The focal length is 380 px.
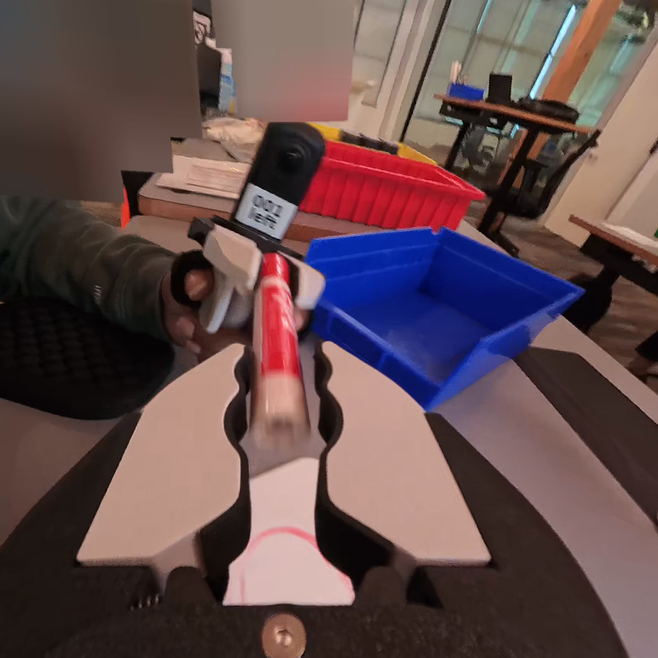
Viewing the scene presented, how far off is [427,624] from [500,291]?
583 mm

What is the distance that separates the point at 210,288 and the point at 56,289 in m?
0.22

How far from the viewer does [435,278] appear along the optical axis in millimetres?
643

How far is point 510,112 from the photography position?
2.96 metres

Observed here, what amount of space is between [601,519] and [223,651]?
402mm

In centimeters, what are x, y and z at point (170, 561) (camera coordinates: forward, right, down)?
(5.6, -2.7, 3.9)

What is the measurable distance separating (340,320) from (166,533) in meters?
0.36

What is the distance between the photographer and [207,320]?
0.704 feet

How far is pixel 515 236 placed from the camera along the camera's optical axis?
4.79 meters

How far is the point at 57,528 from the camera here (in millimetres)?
58

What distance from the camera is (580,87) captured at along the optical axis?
18.296 ft

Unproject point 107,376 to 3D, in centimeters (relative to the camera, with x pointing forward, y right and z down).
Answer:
(29.1, -18.6, 4.1)

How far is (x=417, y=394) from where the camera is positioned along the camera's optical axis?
36.8 cm

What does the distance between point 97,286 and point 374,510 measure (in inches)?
13.10

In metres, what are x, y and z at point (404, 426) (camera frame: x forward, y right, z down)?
(0.091, 0.017, 0.024)

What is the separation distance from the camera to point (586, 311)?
2432 millimetres

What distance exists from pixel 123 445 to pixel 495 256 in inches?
22.96

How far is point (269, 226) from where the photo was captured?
0.31m
